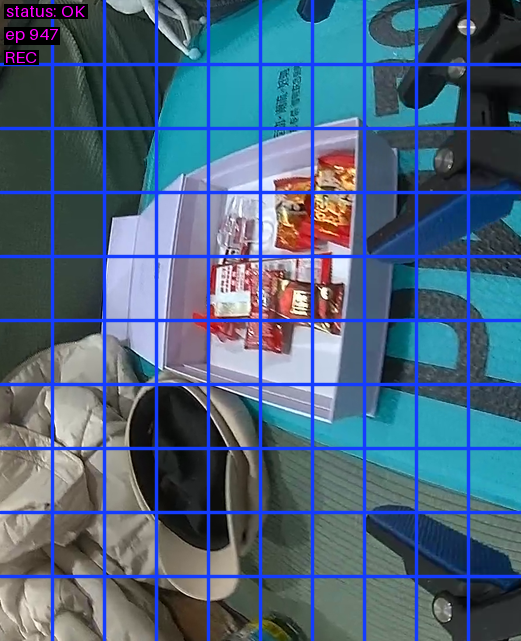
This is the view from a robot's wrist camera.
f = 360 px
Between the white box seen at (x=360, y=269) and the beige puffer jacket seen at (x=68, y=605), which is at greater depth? beige puffer jacket
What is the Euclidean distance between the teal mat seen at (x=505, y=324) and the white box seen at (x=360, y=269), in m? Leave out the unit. 0.109
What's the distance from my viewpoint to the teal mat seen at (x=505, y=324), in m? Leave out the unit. 0.203
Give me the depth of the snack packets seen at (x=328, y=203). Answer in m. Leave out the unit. 0.283
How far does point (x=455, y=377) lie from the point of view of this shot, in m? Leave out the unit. 0.227
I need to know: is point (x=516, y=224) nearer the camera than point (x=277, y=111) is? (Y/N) Y
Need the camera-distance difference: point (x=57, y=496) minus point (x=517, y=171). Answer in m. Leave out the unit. 0.330
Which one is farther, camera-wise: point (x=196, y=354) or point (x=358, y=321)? point (x=196, y=354)
